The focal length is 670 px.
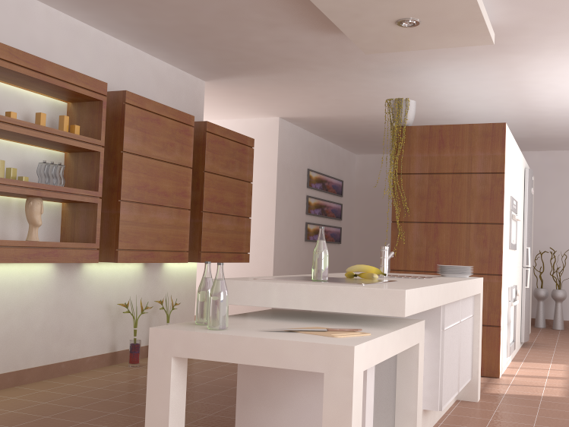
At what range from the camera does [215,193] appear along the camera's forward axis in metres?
5.88

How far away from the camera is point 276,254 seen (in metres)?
7.94

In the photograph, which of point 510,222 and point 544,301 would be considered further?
point 544,301

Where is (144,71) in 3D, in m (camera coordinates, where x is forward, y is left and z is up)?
(5.55, 1.14, 1.16)

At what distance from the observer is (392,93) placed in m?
6.57

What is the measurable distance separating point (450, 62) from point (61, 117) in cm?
303

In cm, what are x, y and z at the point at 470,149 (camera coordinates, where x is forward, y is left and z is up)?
(535, -149, 51)

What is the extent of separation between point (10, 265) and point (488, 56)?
3.78m

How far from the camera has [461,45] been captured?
14.9 ft

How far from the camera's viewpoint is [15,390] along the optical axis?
4.20m

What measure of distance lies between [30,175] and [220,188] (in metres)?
1.93

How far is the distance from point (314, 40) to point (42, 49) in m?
1.90

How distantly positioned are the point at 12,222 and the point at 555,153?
304 inches

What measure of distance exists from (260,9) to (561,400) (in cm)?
326

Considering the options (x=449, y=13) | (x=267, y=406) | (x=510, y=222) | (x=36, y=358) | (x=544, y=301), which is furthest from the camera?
(x=544, y=301)

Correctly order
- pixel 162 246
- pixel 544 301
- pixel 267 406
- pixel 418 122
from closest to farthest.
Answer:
pixel 267 406 < pixel 162 246 < pixel 418 122 < pixel 544 301

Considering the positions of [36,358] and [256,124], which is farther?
[256,124]

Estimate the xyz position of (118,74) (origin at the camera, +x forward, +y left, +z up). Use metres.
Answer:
(5.25, 1.27, 1.07)

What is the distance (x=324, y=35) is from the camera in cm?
490

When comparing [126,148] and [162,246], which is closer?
[126,148]

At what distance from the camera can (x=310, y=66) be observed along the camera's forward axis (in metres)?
5.74

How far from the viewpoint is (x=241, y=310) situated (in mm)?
8004

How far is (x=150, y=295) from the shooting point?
5.65 metres
